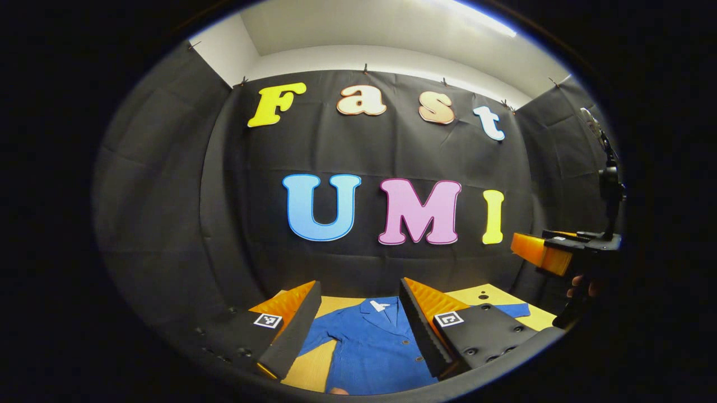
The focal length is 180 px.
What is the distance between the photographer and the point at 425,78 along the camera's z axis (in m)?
0.735

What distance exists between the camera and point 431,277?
0.689 meters

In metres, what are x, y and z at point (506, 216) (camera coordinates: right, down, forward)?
(0.720, 0.059, 0.644)

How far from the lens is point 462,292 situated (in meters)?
0.666

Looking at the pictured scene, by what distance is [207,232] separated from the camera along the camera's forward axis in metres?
0.585

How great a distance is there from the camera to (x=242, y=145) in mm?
698

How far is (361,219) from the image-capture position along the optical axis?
2.281ft

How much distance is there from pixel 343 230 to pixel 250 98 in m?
0.945

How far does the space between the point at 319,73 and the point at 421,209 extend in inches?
35.85

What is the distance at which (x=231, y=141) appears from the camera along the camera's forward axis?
0.677m

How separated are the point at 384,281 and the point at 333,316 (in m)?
0.278

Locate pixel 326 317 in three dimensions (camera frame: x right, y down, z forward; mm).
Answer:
(-115, 467, 530)

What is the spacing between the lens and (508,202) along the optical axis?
2.104 feet

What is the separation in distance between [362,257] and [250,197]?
0.581 m

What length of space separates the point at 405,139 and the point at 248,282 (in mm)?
1069

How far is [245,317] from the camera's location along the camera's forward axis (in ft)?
0.211

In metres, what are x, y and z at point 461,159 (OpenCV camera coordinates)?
(0.465, -0.235, 0.680)

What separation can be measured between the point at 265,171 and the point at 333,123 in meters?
0.375
